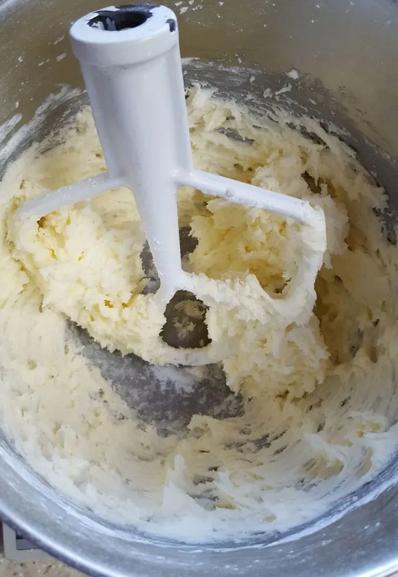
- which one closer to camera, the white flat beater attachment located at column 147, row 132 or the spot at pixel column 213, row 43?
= white flat beater attachment located at column 147, row 132
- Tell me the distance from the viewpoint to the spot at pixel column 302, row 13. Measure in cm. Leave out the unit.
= 28.0
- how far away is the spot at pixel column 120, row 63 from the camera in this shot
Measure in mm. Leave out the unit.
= 227
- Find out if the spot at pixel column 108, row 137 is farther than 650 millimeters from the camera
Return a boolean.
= false
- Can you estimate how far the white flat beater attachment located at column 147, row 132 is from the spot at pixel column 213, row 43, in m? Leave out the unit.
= 0.068
